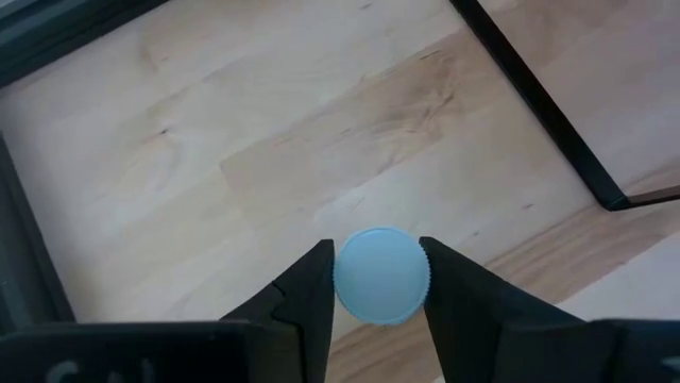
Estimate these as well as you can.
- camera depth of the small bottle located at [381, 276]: 9.1 cm
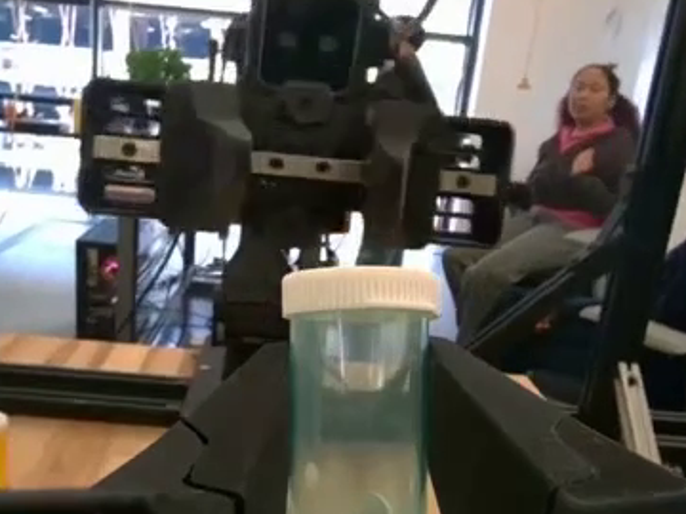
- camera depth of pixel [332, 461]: 9.6 cm
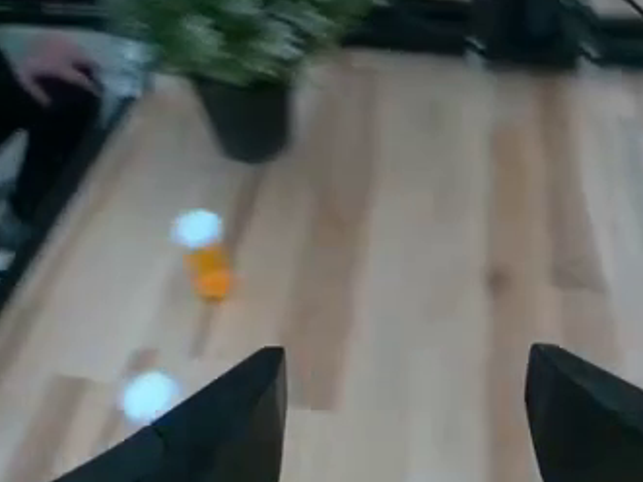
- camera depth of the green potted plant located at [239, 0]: 39.7 cm
